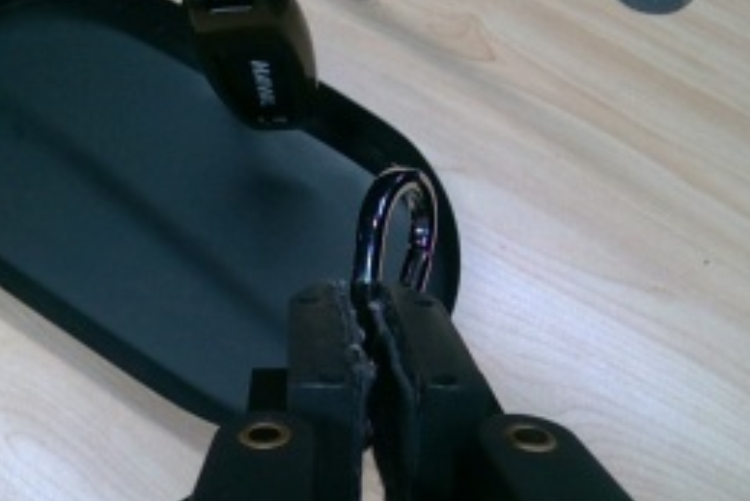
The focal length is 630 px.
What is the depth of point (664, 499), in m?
0.27
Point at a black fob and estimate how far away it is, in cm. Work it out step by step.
Position in the image: (256, 47)
Opposite edges: (202, 64), (307, 29)
Apparent span = √((307 - 202)² + (64 - 29)²) = 111 px
Physical span ≈ 3.6 cm
Depth = focal length · physical span / apparent span = 630 · 3.6 / 111 = 20.4 cm
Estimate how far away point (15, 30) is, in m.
0.32
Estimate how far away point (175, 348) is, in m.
0.29
